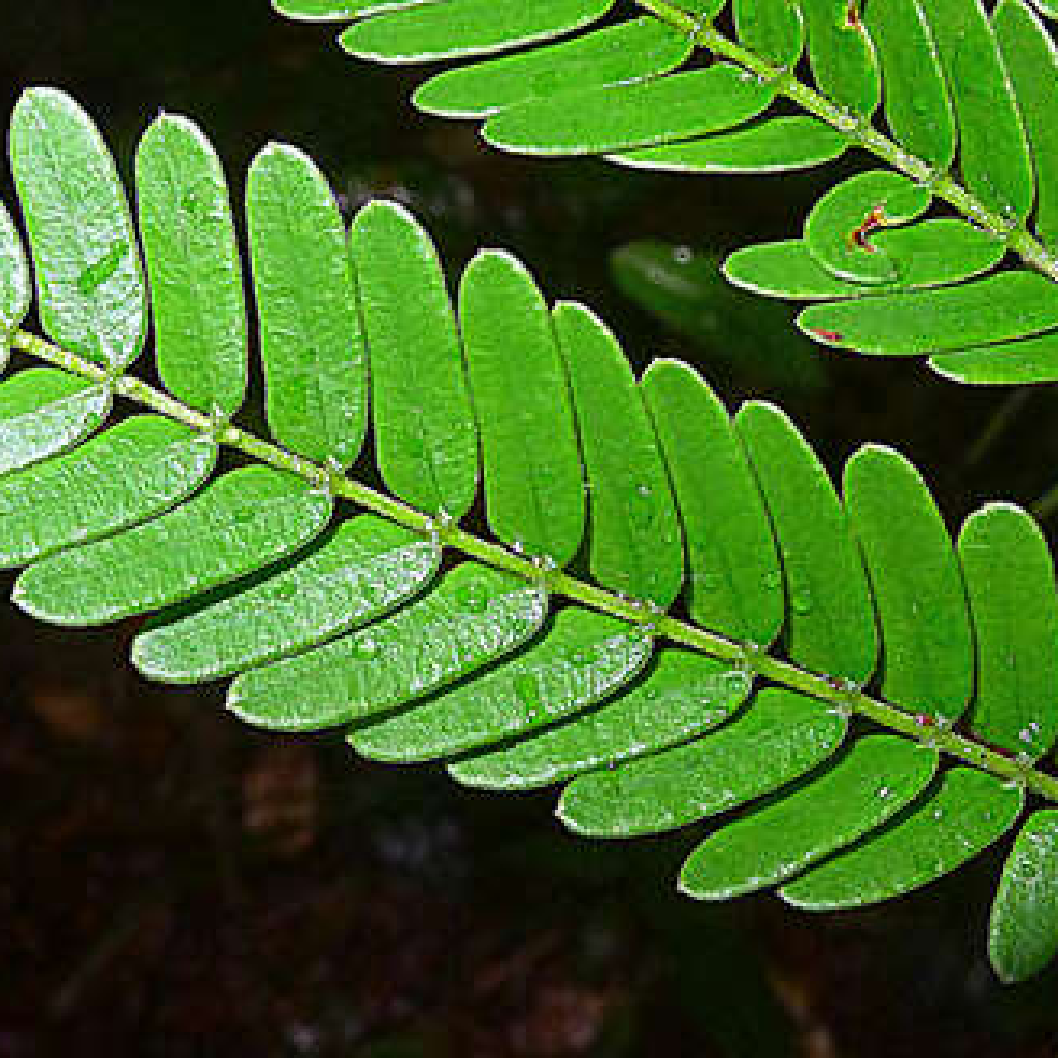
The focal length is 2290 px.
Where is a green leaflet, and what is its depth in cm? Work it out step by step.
Location: (304, 308)
Opposite edges: (282, 146), (330, 462)
Size in the image = √((330 − 282)² + (462 − 146)²) = 320 px
Actual size ≈ 2.1 cm
Depth = focal length × actual size ÷ size in the image = 2290 × 2.1 ÷ 320 = 15.0 cm
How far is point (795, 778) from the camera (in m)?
0.158
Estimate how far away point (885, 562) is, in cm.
15.8
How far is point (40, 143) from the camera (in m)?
0.144
